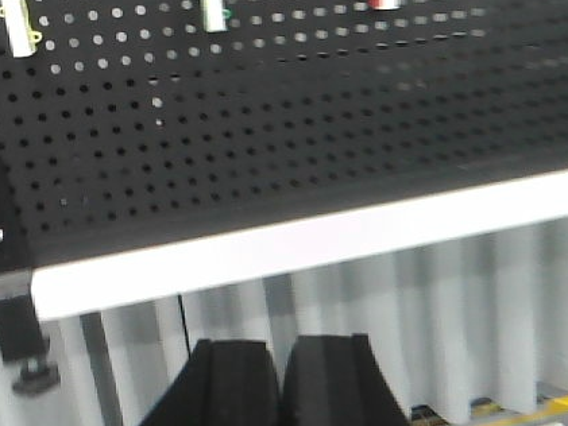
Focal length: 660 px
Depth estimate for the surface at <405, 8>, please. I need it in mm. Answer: About 507 mm.
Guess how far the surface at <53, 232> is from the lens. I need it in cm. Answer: 50.0 cm from the camera.
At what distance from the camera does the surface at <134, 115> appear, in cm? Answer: Looks like 48.5 cm.
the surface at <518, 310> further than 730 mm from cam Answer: yes
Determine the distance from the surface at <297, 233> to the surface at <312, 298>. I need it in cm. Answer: Just about 81.7 cm.
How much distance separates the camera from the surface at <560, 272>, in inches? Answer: 59.7 in, roughly.
